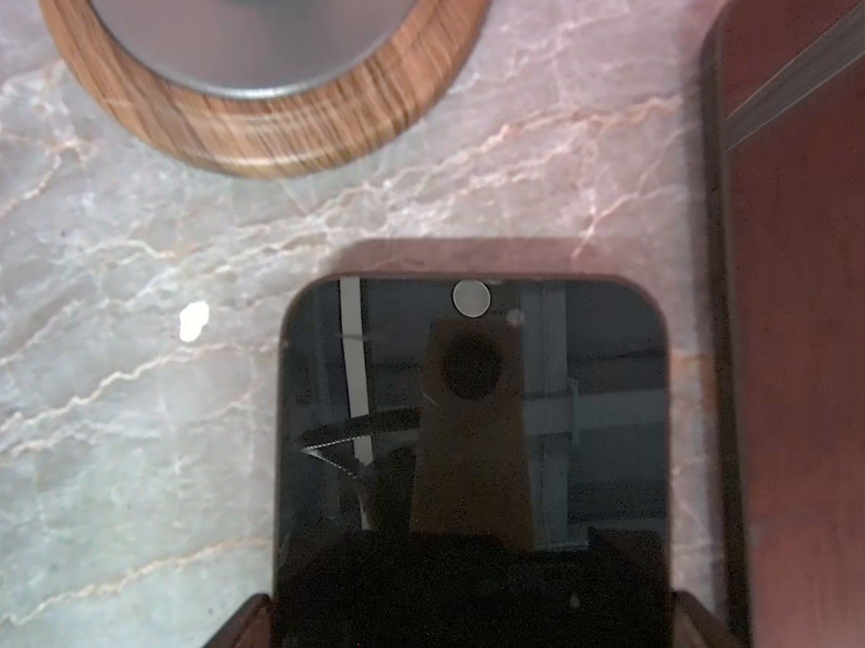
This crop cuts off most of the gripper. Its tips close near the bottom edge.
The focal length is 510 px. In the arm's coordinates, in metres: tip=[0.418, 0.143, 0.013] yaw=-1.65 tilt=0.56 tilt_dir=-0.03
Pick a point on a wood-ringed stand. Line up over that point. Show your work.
Wood-ringed stand: at (259, 57)
Where the gripper would land: (458, 615)
Gap right in the image ~ -0.038 m
Gap up in the image ~ 0.101 m
Image right, in the arm's axes = (cos(yaw), sin(yaw)) = (cos(-1.65), sin(-1.65)) = (-0.079, -0.997)
Image up, in the arm's axes = (-sin(yaw), cos(yaw)) = (0.997, -0.079)
Move = gap right * image right + gap up * image up = -0.038 * (-0.079, -0.997) + 0.101 * (0.997, -0.079) = (0.104, 0.030) m
Goal = tip + move = (0.418, 0.143) + (0.104, 0.030) = (0.522, 0.173) m
Length of the move = sqrt(0.104**2 + 0.030**2) = 0.108 m
Already lined up (within 0.02 m)? 0.108 >= 0.02, so no
